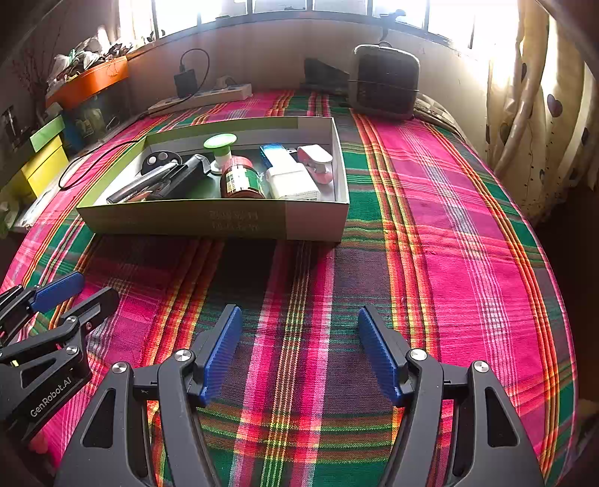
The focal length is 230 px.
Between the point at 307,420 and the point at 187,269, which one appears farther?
the point at 187,269

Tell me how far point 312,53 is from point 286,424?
0.619 meters

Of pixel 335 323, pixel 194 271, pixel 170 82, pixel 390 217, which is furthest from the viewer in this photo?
pixel 170 82

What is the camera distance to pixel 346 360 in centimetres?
10.8

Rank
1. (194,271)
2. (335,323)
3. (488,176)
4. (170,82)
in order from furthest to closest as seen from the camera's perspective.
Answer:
(170,82) > (488,176) > (194,271) > (335,323)

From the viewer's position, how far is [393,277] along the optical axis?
0.139 meters

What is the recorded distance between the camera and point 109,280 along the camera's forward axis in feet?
0.446

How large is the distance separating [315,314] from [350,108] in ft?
1.288

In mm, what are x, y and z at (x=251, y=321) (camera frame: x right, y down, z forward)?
(-26, 39, 123)

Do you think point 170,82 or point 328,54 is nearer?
point 328,54

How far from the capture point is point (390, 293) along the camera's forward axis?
13.3 centimetres

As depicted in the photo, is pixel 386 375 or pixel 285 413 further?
pixel 285 413

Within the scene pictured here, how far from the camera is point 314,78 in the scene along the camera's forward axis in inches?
16.78

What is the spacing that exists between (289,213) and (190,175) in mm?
112

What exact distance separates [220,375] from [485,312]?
0.168 m

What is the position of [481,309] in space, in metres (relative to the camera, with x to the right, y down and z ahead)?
(0.129, 0.041, 0.120)

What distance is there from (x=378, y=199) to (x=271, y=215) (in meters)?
0.100

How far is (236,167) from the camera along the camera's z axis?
0.518 ft

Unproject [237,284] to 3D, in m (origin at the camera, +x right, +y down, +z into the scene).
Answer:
(-0.037, 0.020, 0.137)

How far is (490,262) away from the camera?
0.144 metres

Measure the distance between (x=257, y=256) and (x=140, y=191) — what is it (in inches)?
5.16

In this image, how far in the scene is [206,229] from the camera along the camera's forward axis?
152mm

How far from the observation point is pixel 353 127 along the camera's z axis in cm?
29.1
